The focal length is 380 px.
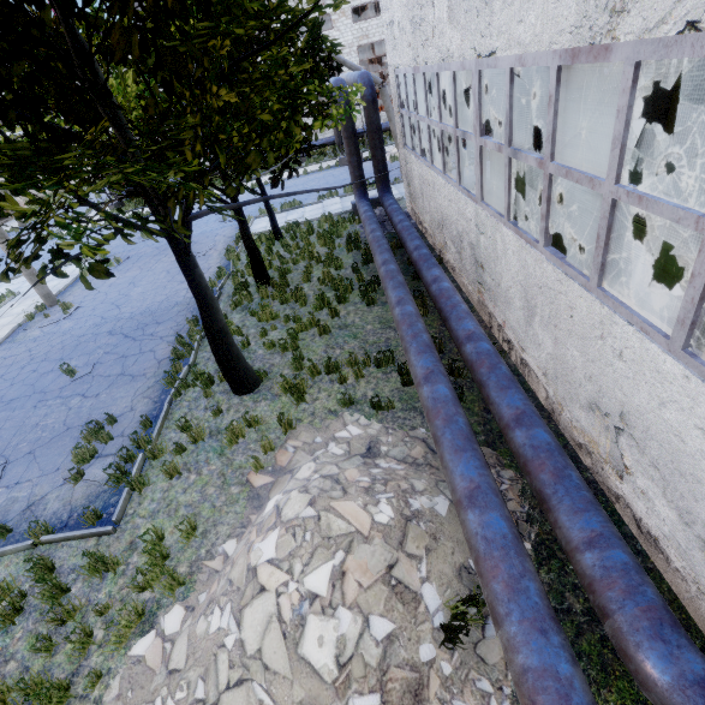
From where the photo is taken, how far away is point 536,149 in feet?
26.1

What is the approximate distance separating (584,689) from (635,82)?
5.16 m

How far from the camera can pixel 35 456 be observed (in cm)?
887

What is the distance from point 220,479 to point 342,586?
363 centimetres

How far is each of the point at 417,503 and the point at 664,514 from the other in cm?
278

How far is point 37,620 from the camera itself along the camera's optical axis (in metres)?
5.80

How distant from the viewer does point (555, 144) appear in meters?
4.87

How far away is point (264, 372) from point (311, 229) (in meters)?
9.72

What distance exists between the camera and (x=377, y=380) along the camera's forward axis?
8.43 meters

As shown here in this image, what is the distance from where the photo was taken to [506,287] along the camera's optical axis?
7407mm

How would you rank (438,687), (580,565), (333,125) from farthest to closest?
(333,125) → (438,687) → (580,565)

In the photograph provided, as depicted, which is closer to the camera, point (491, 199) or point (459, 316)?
point (459, 316)

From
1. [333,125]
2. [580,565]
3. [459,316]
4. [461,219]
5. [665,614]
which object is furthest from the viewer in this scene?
[461,219]

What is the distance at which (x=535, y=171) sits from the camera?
7.69 meters

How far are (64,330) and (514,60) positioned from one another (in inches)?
643

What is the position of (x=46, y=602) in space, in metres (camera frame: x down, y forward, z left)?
(3.85, 6.00, 4.73)

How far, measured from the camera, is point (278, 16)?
22.8ft

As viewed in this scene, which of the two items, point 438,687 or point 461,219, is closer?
point 438,687

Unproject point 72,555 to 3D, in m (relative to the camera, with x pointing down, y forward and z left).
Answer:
(3.43, 6.57, 4.74)

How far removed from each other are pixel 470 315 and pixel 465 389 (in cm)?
147

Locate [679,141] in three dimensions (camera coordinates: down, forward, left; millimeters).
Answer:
(-8646, 15556, -13348)

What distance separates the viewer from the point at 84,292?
1756 cm

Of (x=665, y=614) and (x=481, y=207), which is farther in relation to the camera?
(x=481, y=207)
